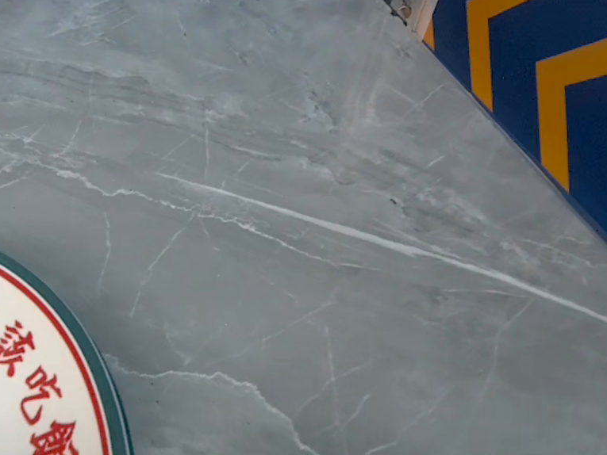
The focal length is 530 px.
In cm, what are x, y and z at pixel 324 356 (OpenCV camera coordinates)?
(0.6, 4.6, 20.6)

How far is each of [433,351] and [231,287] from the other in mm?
80

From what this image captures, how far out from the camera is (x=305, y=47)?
361 millimetres

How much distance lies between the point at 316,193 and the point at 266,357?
0.306 ft

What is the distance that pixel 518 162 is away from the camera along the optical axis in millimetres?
316

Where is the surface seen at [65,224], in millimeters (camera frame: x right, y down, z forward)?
(-105, -2, 219)

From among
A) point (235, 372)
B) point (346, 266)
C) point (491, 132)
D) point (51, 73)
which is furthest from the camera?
point (491, 132)

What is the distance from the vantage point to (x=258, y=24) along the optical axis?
37.3 cm

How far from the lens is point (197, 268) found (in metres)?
0.22

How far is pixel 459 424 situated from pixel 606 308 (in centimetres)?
9.3

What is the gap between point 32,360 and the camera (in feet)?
0.46

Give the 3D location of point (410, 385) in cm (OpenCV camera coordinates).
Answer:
(3.7, 5.5, 20.7)

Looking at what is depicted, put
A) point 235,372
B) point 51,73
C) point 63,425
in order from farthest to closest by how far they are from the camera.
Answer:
point 51,73, point 235,372, point 63,425

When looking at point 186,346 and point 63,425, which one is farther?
point 186,346

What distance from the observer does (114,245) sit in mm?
218

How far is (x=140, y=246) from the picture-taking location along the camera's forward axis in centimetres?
22.2

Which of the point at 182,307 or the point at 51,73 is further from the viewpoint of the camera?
the point at 51,73

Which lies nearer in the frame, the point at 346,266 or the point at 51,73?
the point at 346,266

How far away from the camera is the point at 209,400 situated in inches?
7.13

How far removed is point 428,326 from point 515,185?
10.5 centimetres

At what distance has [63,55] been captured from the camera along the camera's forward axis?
30.8cm

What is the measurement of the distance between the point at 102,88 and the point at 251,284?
151mm

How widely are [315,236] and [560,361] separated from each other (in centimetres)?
10.3
